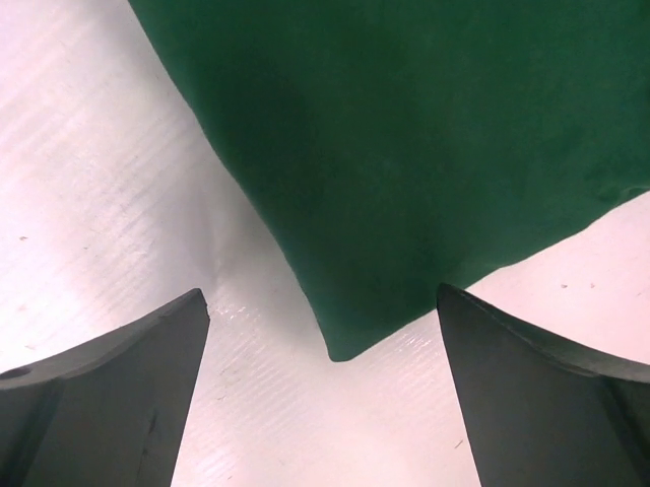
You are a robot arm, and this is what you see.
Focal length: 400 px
Operator: How far away does the spot at pixel (x=173, y=58) sit from the point where this was shot in centimetres? Round it. Number only.
Robot: 12
Operator: I'd like the distance from the camera to the spot at pixel (x=120, y=329). Give it in centimetres. Round it. Number only.
Robot: 10
Operator: The spot at pixel (x=209, y=189) is how far from the camera in centimetres? Round it. Number only.
Robot: 15
Operator: Can you tell how far the spot at pixel (x=193, y=423) is from the camera in centimetres? Round it. Number only.
Robot: 18
Operator: i need the depth for the spot at pixel (x=632, y=110)
Give it in centimetres. Round it. Number only.
Robot: 16
Operator: From the camera's point of view, which is nearer: the spot at pixel (x=244, y=283) or the spot at pixel (x=366, y=119)?
Robot: spot at pixel (x=366, y=119)
